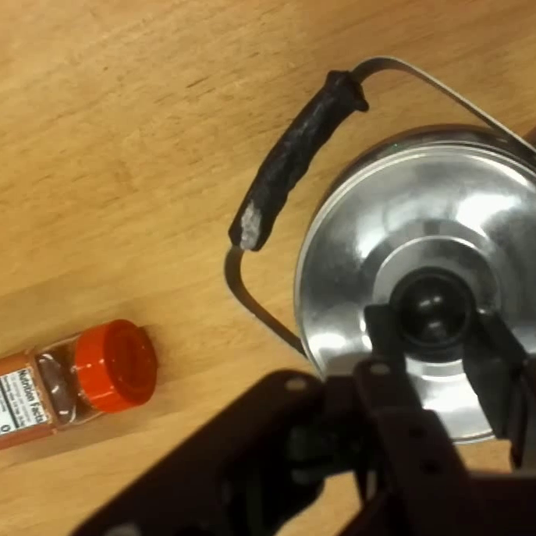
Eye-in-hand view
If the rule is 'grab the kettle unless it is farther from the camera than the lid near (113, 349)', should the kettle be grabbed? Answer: Yes
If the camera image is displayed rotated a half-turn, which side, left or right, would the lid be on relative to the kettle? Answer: Right
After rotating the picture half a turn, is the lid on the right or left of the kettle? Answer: Right
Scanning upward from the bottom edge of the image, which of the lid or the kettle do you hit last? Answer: The kettle
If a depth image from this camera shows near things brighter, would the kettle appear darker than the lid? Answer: No
